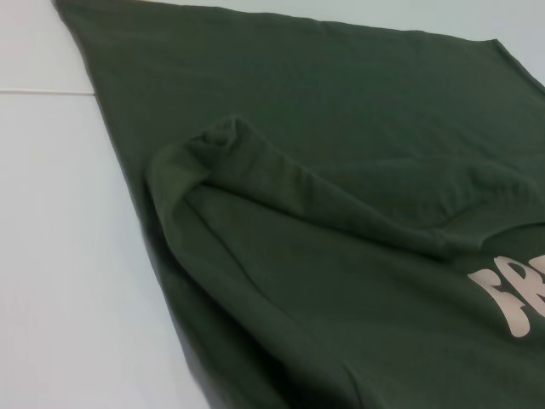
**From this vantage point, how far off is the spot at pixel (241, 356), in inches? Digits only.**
9.1

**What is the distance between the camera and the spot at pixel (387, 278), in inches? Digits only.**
11.6

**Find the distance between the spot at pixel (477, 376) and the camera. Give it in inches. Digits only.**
10.5

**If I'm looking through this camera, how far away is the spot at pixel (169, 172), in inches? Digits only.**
11.3

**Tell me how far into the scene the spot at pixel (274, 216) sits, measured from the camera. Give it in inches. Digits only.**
11.8

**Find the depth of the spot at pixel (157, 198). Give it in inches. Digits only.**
10.6

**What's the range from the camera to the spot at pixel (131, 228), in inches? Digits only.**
10.4

